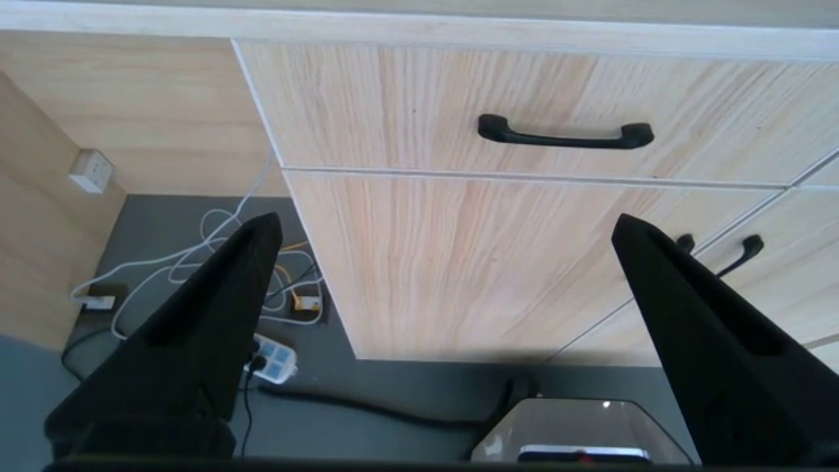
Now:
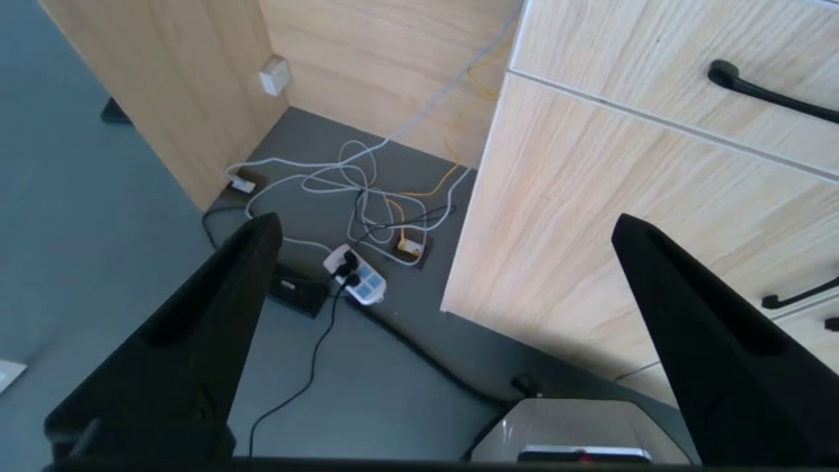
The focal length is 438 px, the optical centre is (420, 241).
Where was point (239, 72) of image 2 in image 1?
[40, 186]
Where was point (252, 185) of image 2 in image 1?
[111, 299]
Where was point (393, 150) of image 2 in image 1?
[258, 206]
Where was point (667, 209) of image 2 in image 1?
[511, 238]
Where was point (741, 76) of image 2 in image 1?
[511, 126]
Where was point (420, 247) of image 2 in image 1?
[317, 299]
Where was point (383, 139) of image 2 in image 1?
[242, 198]
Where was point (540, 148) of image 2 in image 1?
[361, 222]
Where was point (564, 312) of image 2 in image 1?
[470, 332]
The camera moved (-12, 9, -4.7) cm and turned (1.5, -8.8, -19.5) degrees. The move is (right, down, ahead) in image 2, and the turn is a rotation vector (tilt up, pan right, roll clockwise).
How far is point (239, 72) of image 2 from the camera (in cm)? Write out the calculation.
Same point in image 1: (40, 186)
Lens distortion: small
Corrected for the turn = (40, 186) rotated by (-1.5, 8.8, 19.5) degrees = (178, 103)
Shift in x = 178 - 239 = -61 px
Pixels from centre = 178 - 420 = -242 px
Depth = (focal length × move right - pixels from centre × move ahead) / shift = (438 × (-12) - (-242) × (-4.7)) / (-61) = (-5256 - 1137.4) / (-61) = -6393.4 / (-61) = 104.8 cm
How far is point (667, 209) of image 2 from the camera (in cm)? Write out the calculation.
Same point in image 1: (511, 238)
Lens distortion: small
Corrected for the turn = (511, 238) rotated by (-1.5, 8.8, 19.5) degrees = (576, 293)
Shift in x = 576 - 667 = -91 px
Pixels from centre = 576 - 420 = 156 px
Depth = (focal length × move right - pixels from centre × move ahead) / shift = (438 × (-12) - 156 × (-4.7)) / (-91) = (-5256 - (-733.2)) / (-91) = -4522.8 / (-91) = 49.7 cm
